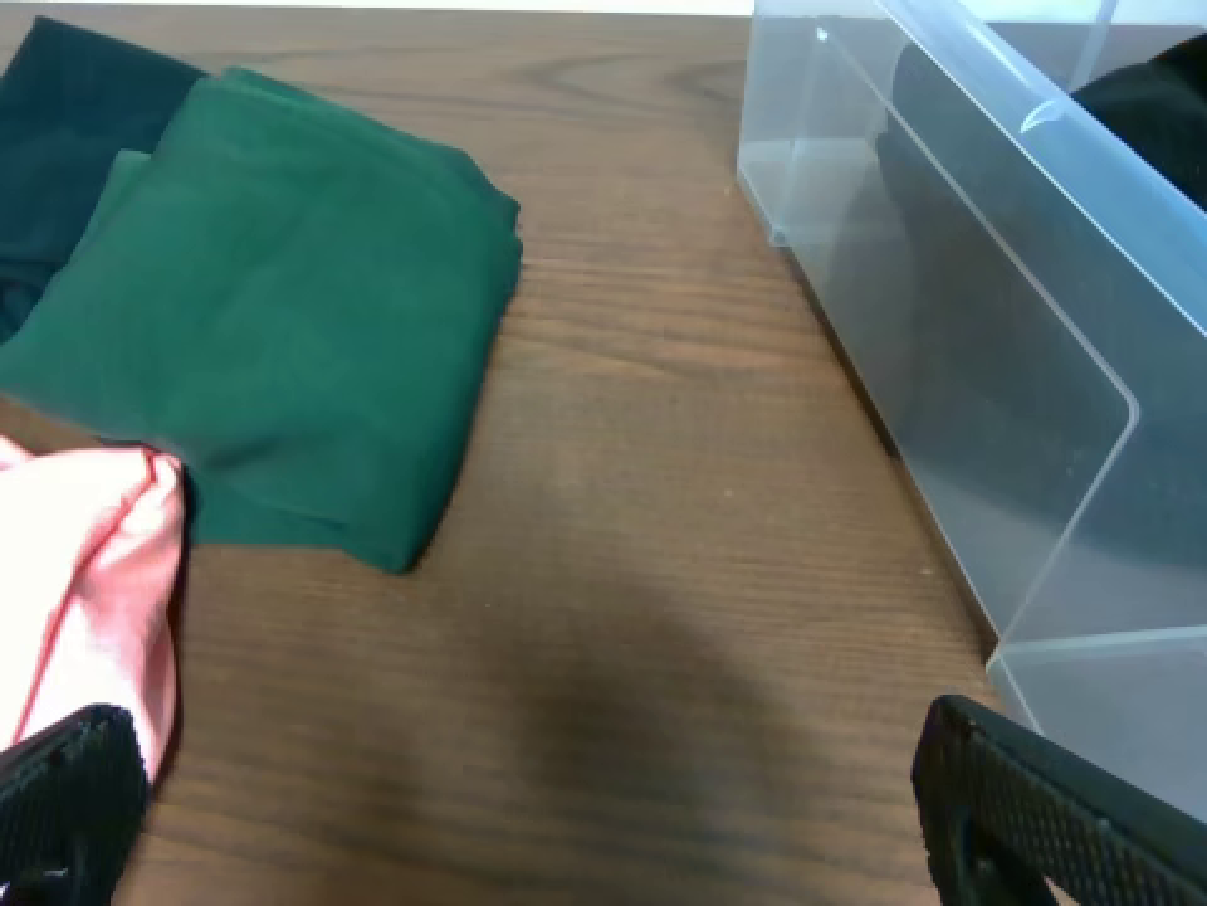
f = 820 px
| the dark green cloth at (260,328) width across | 0.125 metres. |
